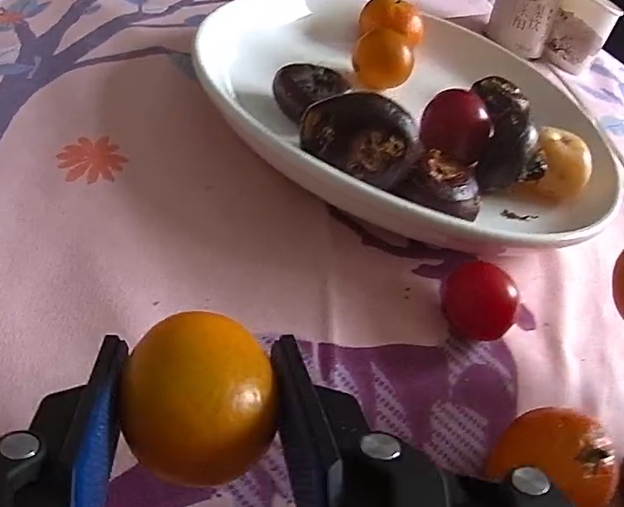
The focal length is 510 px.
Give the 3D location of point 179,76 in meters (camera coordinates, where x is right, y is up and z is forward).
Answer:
(-0.074, 0.102, 0.272)

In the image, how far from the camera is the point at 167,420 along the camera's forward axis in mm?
92

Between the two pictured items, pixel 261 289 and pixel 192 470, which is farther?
pixel 261 289

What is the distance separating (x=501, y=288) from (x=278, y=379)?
10.7cm

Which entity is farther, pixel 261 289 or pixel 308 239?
pixel 308 239

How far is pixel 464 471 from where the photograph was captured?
155 millimetres

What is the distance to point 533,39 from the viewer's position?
0.434 m

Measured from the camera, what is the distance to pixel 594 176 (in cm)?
26.1

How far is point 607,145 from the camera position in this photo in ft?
0.898

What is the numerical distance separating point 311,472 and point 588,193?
240 millimetres

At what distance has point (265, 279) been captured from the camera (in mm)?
189

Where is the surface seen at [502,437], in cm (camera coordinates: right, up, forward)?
(6.2, -5.7, 14.5)

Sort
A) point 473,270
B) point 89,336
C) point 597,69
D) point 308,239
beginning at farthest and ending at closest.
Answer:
point 597,69 > point 308,239 > point 473,270 > point 89,336

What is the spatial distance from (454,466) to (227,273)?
0.353 feet

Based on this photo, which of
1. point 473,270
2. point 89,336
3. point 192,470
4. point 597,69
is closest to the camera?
point 192,470

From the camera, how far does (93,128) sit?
8.90 inches

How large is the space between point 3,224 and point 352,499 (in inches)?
6.64

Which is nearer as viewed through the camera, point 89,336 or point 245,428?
point 245,428

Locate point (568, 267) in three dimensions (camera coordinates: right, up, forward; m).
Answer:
(0.135, -0.009, 0.241)

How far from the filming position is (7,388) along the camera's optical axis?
0.133 meters

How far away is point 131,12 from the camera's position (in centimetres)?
32.9

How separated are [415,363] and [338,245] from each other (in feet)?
0.193

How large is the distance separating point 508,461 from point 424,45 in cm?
31.0
